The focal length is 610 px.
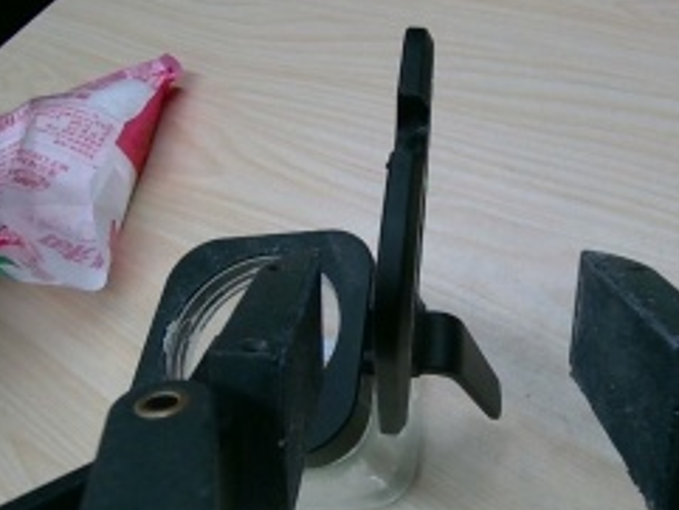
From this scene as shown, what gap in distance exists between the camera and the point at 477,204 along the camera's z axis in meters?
0.29

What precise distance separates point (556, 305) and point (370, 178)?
0.12 m

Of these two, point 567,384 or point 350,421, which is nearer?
point 350,421

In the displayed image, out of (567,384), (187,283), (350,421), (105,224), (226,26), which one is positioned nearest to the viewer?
(350,421)

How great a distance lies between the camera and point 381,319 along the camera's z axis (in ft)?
0.28

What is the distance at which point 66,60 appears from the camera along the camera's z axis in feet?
1.59

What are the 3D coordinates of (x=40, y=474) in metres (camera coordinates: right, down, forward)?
(-0.133, 0.099, 0.286)

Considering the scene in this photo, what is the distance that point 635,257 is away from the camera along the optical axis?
0.25 metres

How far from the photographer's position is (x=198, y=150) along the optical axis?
0.38 meters

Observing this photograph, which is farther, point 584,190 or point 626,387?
point 584,190

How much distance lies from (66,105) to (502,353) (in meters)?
0.27

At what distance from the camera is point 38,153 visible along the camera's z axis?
326 mm

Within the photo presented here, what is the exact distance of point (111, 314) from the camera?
32.6 centimetres

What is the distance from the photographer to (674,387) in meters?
0.07

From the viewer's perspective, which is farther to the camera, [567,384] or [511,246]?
[511,246]

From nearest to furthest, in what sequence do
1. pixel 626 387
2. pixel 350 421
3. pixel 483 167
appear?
pixel 626 387 → pixel 350 421 → pixel 483 167

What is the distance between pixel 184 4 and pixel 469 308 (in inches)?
13.88

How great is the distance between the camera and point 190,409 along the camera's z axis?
0.07 meters

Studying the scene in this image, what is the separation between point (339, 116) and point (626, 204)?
167 mm

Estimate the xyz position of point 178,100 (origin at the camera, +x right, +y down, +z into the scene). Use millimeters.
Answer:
(-104, -101, 412)

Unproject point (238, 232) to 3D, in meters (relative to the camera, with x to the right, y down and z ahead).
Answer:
(-0.052, -0.012, 0.329)

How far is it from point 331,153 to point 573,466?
0.667 feet

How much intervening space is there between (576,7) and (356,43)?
0.439 feet
